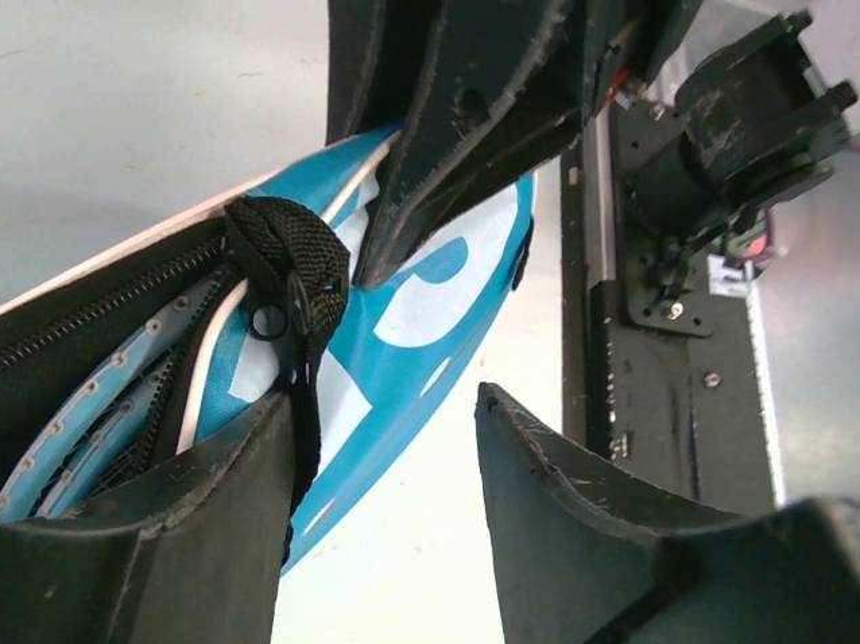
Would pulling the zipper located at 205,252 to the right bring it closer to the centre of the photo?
yes
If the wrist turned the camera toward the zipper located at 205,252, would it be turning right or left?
left
